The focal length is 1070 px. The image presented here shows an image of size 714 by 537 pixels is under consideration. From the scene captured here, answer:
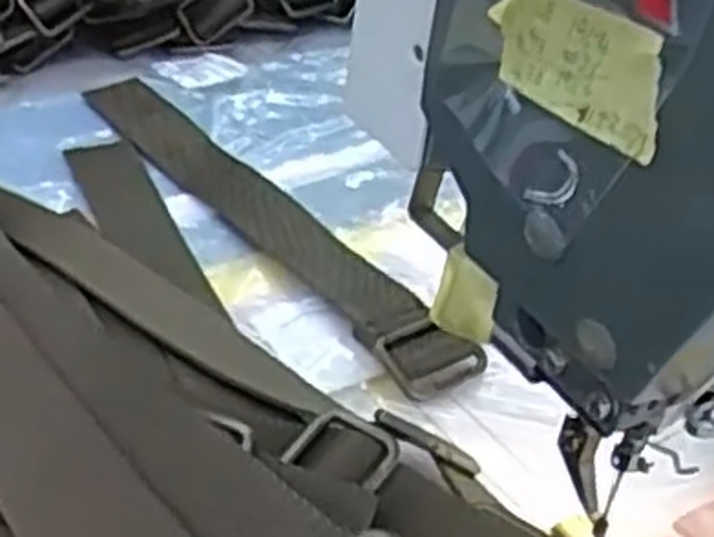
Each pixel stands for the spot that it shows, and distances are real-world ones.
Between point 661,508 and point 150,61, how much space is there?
375 mm

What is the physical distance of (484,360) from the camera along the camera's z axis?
16.44 inches

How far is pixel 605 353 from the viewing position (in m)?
0.25

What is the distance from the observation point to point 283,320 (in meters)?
0.42

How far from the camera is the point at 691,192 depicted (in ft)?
0.71

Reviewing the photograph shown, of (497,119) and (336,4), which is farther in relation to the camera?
(336,4)

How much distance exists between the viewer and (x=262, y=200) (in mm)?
485

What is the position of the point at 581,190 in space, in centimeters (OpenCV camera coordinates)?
(4.9, -1.7, 23.8)

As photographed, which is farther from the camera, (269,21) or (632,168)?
(269,21)

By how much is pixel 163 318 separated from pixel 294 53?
26.5 cm

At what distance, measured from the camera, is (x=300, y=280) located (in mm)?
442

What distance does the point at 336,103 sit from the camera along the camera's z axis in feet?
1.87

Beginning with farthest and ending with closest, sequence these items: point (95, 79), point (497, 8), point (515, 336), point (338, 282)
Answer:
1. point (95, 79)
2. point (338, 282)
3. point (515, 336)
4. point (497, 8)

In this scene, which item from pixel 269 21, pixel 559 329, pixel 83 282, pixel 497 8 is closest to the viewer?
pixel 497 8

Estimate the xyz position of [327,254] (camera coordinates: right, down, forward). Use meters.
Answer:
(-0.013, -0.006, 0.459)

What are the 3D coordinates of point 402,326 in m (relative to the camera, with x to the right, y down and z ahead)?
(0.017, 0.022, 0.412)

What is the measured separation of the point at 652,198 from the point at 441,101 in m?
0.07

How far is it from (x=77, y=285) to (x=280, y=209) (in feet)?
0.38

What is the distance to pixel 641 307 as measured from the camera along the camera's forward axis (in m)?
0.24

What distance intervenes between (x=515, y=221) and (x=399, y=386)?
0.15 metres

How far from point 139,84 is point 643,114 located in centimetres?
39.8

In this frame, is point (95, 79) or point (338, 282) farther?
point (95, 79)

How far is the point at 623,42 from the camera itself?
0.724ft
